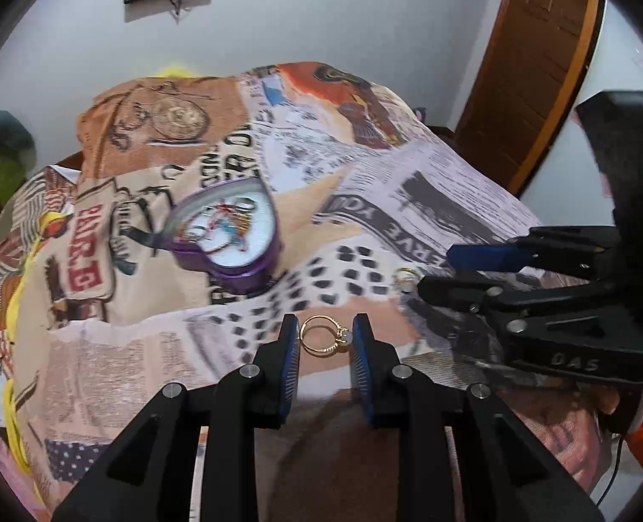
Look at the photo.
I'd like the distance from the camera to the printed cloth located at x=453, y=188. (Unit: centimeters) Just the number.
28.3
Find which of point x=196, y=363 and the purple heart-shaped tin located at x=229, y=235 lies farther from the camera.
purple heart-shaped tin located at x=229, y=235
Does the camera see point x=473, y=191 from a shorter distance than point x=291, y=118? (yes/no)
Yes.
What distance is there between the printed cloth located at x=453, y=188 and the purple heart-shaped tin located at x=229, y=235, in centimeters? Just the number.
26.0
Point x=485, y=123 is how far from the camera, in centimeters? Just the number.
149.8
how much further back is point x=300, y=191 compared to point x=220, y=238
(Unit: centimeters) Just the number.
6.9
